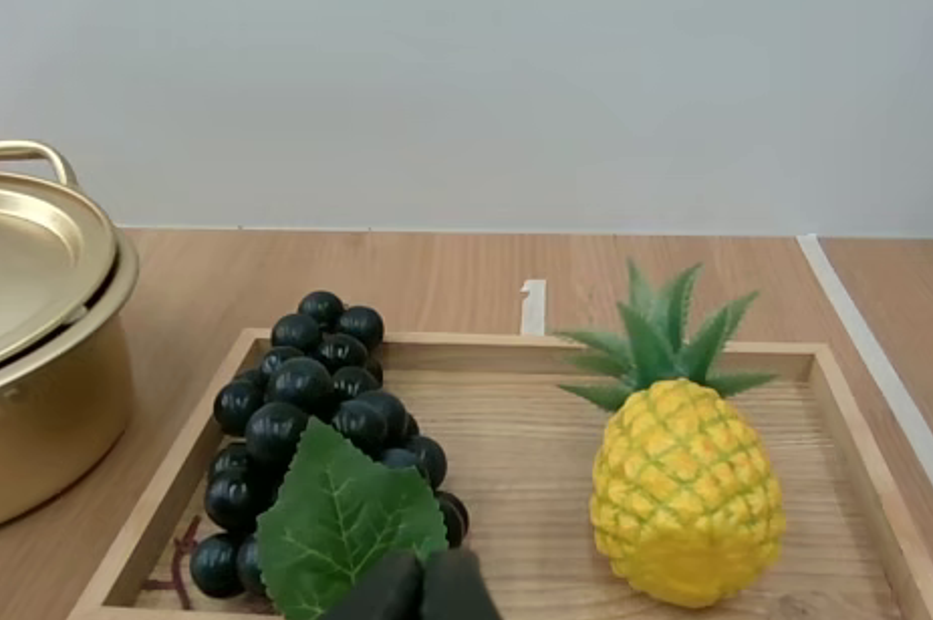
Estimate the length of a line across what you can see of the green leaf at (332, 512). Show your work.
True span ≈ 4.9 cm
Edges: (258, 554), (413, 467)
Span in pixels = √((413 − 258)² + (554 − 467)²) = 178 px
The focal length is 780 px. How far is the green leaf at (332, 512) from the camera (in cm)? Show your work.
Depth = focal length × true span / span in pixels = 780 × 4.9 / 178 = 21.5 cm
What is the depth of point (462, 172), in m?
0.467
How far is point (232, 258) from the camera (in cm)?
45.9
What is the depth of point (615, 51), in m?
0.420
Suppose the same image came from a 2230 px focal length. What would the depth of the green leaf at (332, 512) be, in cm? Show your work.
Depth = focal length × true span / span in pixels = 2230 × 4.9 / 178 = 61.4 cm
